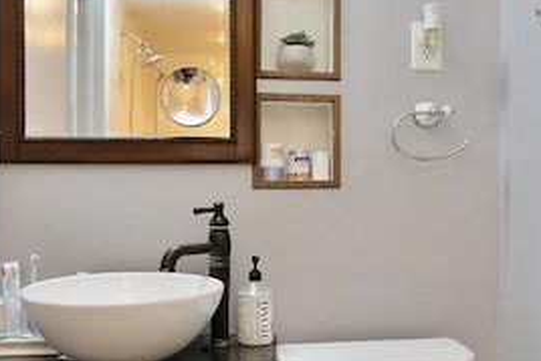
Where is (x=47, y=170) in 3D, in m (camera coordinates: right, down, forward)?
(-0.57, -0.03, 1.46)

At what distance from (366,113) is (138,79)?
2.02 ft

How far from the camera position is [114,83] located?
1.48 meters

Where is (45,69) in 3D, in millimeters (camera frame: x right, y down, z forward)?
(-582, -287, 1470)

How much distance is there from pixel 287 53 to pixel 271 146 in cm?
25

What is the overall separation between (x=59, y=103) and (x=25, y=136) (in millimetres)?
118

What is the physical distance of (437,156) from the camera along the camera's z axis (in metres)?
1.57

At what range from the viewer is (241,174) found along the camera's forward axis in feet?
4.98

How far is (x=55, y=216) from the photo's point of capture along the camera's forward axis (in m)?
1.46

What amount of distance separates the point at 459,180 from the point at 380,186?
0.22m

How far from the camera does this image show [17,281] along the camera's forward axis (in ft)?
4.49

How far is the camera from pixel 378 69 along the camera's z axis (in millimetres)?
1556

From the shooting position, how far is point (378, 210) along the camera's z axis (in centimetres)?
155

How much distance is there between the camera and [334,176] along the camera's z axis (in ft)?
5.03

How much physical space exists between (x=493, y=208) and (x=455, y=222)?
0.12m

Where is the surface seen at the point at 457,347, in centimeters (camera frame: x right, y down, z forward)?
(48, 43, 144)

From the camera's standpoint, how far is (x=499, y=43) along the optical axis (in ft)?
5.22

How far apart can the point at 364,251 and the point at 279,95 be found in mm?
480
